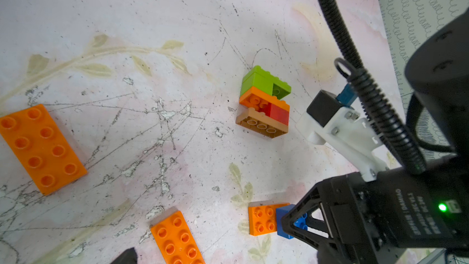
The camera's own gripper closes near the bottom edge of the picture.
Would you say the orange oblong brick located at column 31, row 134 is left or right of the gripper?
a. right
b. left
b

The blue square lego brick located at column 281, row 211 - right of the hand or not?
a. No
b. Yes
b

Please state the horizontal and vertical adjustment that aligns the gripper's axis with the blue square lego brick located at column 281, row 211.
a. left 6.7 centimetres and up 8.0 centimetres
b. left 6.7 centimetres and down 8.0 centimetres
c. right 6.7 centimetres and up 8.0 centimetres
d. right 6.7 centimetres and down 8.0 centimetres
d

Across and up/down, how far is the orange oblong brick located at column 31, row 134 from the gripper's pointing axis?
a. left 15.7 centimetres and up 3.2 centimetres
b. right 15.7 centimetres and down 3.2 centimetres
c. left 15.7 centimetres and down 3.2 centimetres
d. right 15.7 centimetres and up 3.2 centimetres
a

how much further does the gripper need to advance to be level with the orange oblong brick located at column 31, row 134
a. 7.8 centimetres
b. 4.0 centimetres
a

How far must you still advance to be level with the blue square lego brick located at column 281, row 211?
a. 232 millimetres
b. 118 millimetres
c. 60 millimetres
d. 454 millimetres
b

